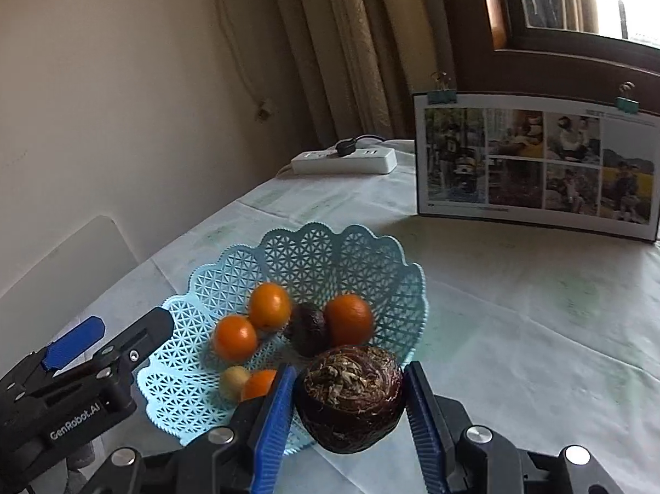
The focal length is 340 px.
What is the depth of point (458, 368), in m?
0.22
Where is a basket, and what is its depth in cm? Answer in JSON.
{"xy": [317, 263], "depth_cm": 30.5}
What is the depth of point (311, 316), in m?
0.23
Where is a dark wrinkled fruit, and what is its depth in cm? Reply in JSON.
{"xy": [348, 397], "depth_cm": 10.3}
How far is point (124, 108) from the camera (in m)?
0.56
